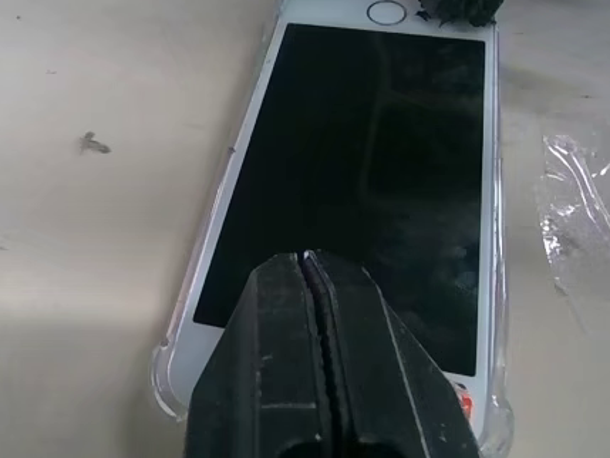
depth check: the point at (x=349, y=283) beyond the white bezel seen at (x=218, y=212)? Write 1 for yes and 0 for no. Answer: 0
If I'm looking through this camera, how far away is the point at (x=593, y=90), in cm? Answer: around 15.1cm
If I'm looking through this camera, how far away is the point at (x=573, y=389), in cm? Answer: around 10.2cm
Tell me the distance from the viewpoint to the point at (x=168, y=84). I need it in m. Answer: around 0.138m
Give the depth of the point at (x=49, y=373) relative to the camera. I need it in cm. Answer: around 9.2cm
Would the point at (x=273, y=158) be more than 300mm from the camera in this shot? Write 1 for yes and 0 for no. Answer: 0
